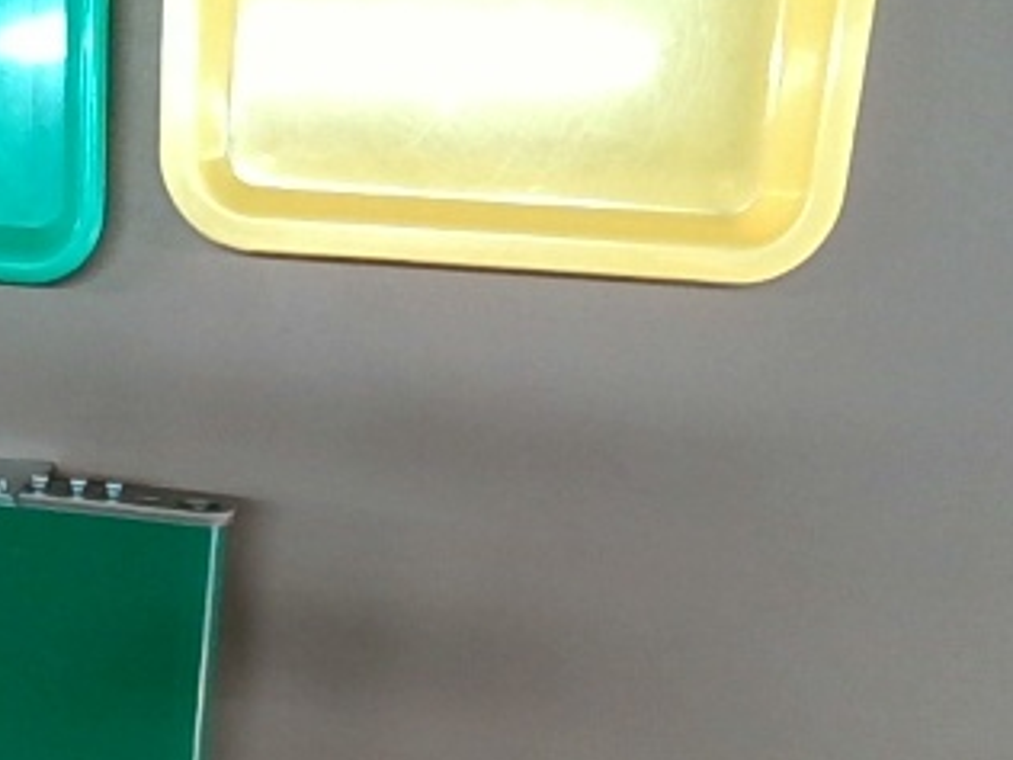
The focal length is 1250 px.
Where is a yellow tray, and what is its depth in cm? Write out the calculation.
Location: (508, 11)
Opposite edges: (168, 19), (870, 19)
Apparent span = 870 - 168 = 702 px
Physical span: about 26.4 cm
Distance = focal length * physical span / apparent span = 1250 * 26.4 / 702 = 47.0 cm
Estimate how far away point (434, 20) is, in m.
0.488
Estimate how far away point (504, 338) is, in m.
0.517
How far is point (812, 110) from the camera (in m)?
0.474
